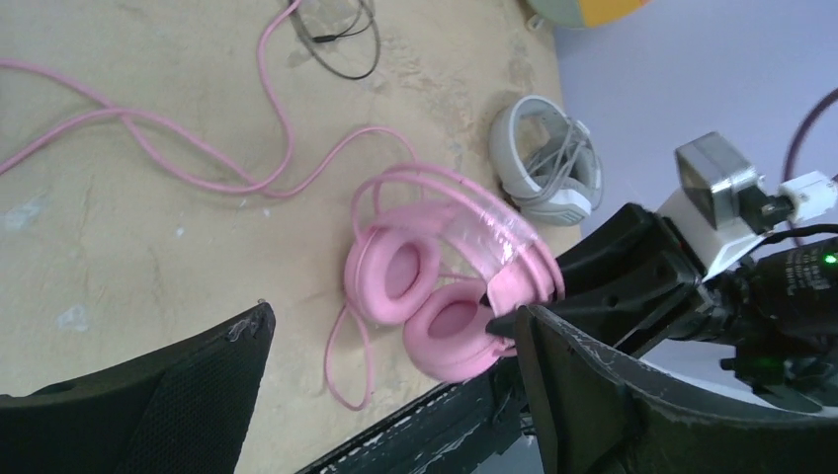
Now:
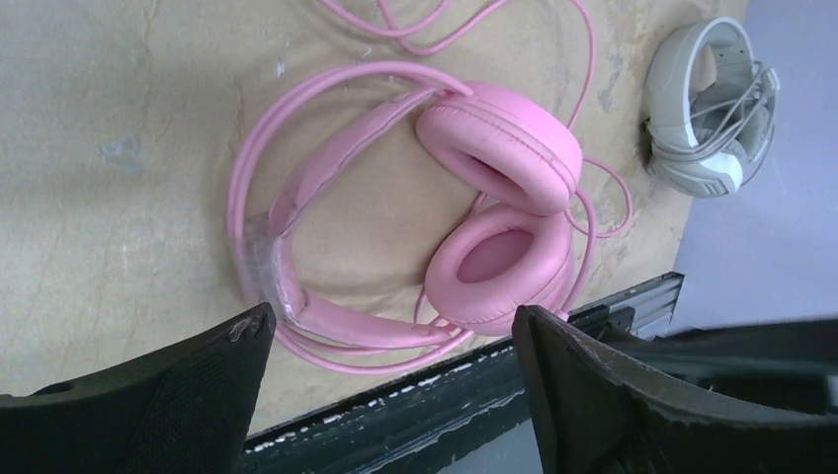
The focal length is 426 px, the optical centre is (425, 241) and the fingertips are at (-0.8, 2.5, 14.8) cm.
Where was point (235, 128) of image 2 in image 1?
[154, 279]
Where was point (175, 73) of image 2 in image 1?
[104, 255]
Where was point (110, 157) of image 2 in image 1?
[64, 323]
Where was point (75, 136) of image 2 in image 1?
[38, 316]
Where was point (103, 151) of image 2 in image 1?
[59, 320]
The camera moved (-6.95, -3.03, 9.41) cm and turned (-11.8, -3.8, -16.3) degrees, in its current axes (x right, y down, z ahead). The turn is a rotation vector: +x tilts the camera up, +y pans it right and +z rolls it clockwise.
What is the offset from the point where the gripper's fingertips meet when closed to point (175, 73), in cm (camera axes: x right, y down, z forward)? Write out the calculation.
Same point in image 1: (104, 255)
Lens distortion: small, but the shift is too small to rely on once the turn is undone
Estimated depth: about 19.2 cm
Right of the camera: about -11.4 cm
Down from the camera: about -7.7 cm
Offset = (right, down, depth) - fingertips = (-11.4, -7.7, 19.2) - (-0.8, 2.5, 14.8) = (-10.6, -10.2, 4.4) cm
If I closed now, would that point be between the fingertips? no
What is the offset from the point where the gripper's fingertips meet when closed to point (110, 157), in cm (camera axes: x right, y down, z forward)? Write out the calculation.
Same point in image 1: (64, 323)
Lens distortion: small, but the shift is too small to rely on once the turn is undone
Estimated depth: about 18.5 cm
Right of the camera: about -13.9 cm
Down from the camera: about -3.7 cm
Offset = (right, down, depth) - fingertips = (-13.9, -3.7, 18.5) - (-0.8, 2.5, 14.8) = (-13.1, -6.2, 3.7) cm
If I closed now, would that point be between the fingertips? no
